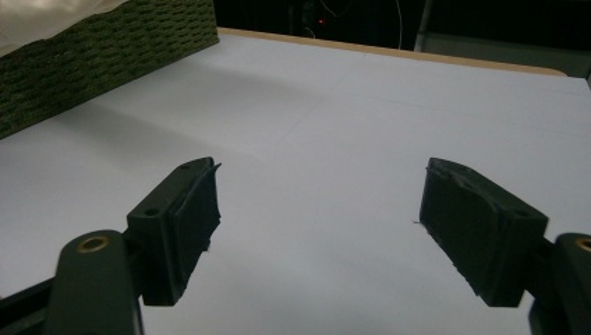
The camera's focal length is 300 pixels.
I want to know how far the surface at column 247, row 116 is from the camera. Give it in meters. 0.335 meters
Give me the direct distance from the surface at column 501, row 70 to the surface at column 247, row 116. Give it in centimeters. 35.4 centimeters
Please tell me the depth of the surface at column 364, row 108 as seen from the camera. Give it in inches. 13.5 inches
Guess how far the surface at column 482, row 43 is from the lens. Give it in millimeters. 1478 millimeters
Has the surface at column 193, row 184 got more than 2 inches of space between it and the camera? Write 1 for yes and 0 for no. 1
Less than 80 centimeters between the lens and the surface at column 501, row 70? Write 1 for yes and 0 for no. 1
